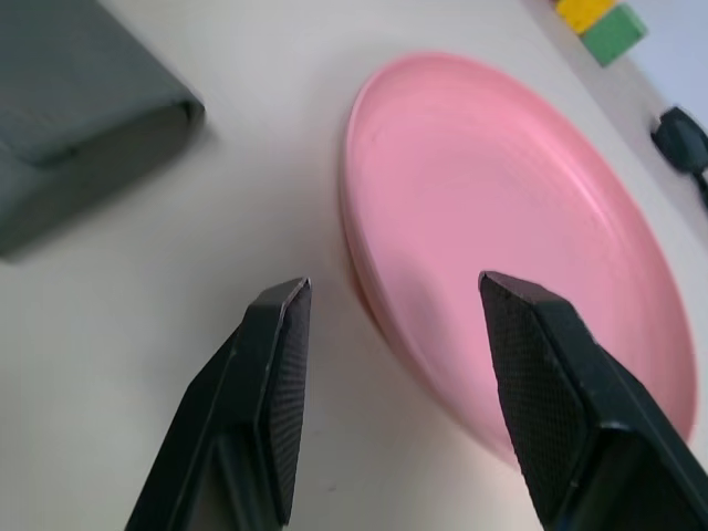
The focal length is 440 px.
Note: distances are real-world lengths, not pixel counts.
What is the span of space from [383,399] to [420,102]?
145mm

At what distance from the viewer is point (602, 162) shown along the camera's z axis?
9.87 inches

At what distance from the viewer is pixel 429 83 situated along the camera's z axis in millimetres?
213

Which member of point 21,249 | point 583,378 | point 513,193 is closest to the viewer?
point 583,378

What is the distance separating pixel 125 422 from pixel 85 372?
15mm

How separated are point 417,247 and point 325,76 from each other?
8.6 cm

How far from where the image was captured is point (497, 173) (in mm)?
229

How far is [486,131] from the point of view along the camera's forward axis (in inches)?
9.33

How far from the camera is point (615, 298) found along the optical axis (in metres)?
0.230

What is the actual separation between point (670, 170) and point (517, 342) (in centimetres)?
46.5

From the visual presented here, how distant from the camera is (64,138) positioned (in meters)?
0.093

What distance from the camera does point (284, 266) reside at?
138 mm

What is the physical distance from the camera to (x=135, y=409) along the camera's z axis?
0.099 meters

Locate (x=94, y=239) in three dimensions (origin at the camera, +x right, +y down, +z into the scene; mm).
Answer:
(-66, -7, 113)

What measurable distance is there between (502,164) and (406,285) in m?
0.118

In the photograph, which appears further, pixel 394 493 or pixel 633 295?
pixel 633 295

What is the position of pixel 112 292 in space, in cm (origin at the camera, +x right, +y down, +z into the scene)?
(-5.9, 0.7, 10.9)

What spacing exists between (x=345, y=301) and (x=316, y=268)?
14mm

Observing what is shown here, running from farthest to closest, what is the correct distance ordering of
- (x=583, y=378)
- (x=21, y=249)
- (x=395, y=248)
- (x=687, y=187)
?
(x=687, y=187) → (x=395, y=248) → (x=21, y=249) → (x=583, y=378)

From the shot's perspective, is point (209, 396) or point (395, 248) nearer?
point (209, 396)

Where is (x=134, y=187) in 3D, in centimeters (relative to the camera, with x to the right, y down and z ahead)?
(-6.2, -2.2, 12.5)

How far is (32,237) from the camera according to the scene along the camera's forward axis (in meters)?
0.106

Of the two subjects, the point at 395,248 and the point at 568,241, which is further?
the point at 568,241
